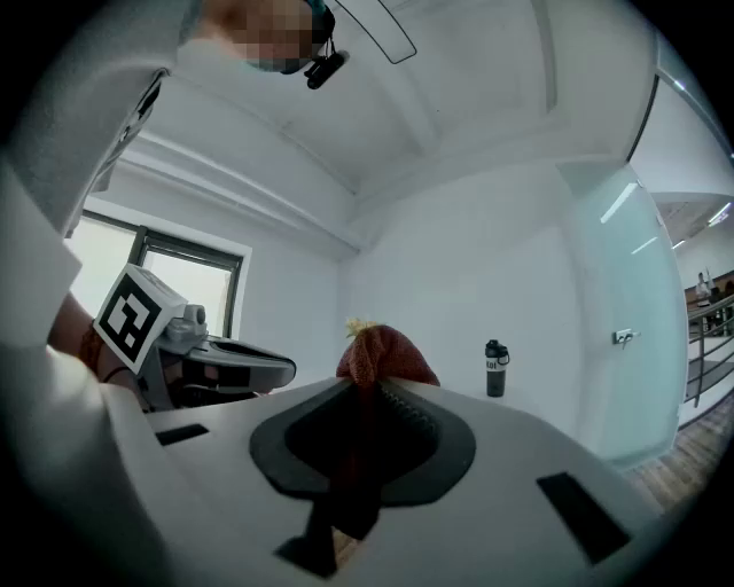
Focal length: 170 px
Work out whether pixel (349, 138) or pixel (491, 247) is the more distant one. Pixel (349, 138)
Find the depth of pixel (485, 171). Use meters. 1.20 meters
Which is more close to camera, pixel (283, 344) or pixel (491, 242)? Pixel (491, 242)
